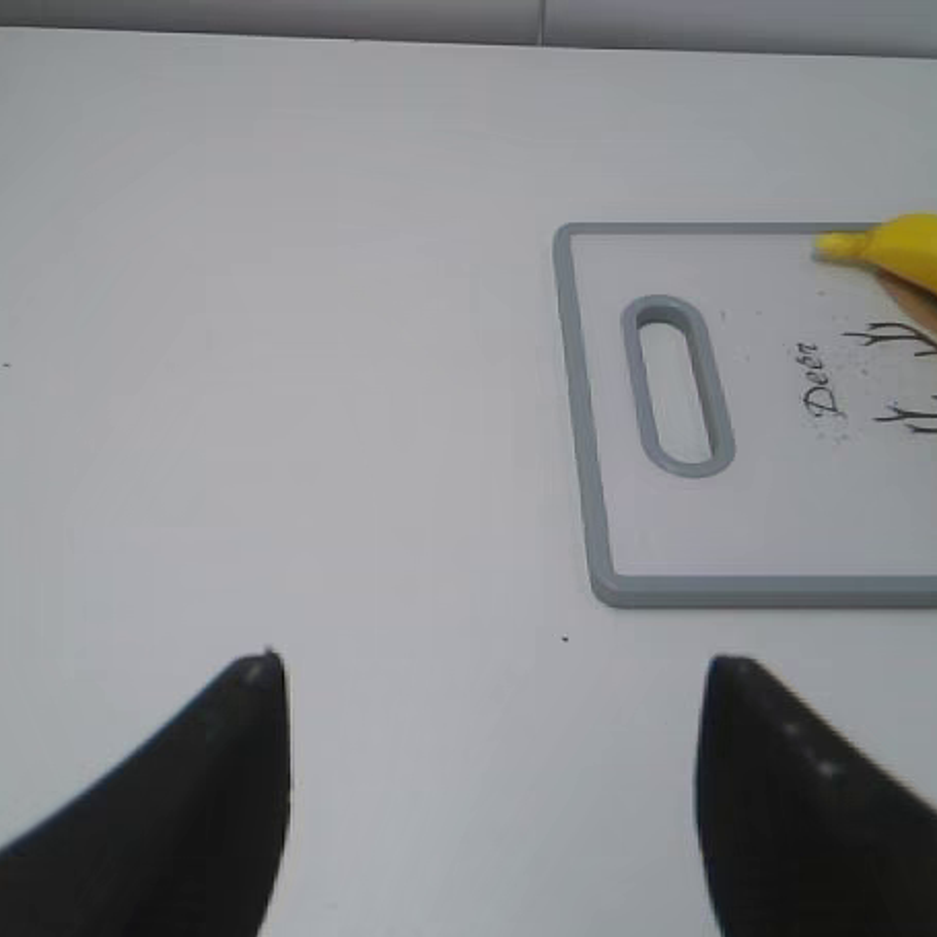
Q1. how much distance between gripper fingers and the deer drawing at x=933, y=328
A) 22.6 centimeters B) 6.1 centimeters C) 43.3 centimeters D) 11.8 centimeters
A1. C

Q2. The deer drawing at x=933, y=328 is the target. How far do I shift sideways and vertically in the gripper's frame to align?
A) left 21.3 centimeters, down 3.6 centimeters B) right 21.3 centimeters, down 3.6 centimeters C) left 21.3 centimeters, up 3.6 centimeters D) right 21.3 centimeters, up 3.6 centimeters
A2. B

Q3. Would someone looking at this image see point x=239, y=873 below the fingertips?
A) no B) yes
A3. B

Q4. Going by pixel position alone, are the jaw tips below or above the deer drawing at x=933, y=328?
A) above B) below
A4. B

